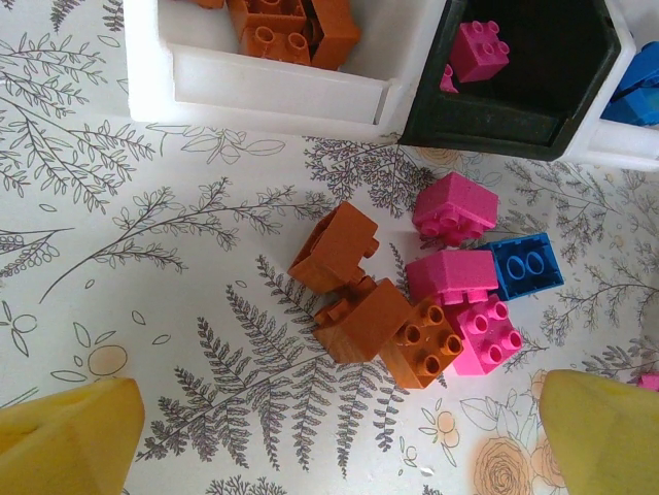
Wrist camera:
Q: Which side of the orange-brown brick at 355,327, right or left from the camera's view, can a gripper come in from sideways with no risk of bumping the blue brick at 525,260?
A: left
Q: Would pushing the blue brick at 525,260 away from the orange lego at 325,263 send it rightward in this image?
A: yes
